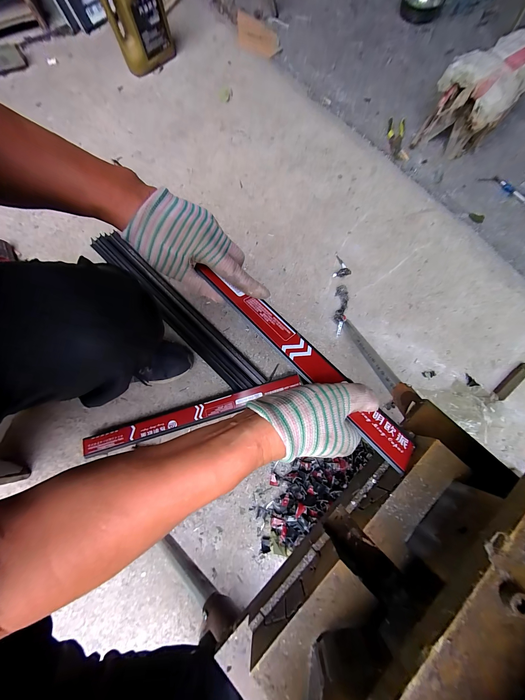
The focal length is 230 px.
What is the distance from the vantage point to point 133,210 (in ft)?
0.78

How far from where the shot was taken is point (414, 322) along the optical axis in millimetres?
654

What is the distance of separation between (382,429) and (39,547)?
0.986 ft

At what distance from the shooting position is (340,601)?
0.643ft

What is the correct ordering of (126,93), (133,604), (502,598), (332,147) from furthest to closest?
(126,93) → (332,147) → (133,604) → (502,598)

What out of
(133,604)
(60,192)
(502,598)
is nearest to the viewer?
(502,598)

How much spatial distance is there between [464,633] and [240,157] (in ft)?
3.75

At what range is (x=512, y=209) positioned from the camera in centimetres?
80.9

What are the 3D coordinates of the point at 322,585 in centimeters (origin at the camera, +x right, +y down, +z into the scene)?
(5.1, 19.9, 19.9)

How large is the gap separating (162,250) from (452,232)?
2.882 feet

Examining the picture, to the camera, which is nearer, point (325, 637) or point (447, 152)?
point (325, 637)

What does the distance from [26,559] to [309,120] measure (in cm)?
127.1

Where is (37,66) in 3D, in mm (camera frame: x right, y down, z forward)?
(-972, -1226, 1014)

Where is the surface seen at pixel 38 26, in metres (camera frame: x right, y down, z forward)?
(-0.980, -1.418, 1.027)

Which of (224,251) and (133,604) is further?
(133,604)

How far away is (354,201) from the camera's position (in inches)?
29.34

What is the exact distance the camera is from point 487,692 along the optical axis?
0.13 metres

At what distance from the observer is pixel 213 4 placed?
1152 mm

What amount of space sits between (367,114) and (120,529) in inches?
56.04

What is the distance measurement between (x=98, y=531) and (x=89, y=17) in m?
1.92

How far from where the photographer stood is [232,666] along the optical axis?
23.3cm

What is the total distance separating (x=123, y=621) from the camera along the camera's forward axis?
492mm

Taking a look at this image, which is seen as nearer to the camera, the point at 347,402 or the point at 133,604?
the point at 347,402
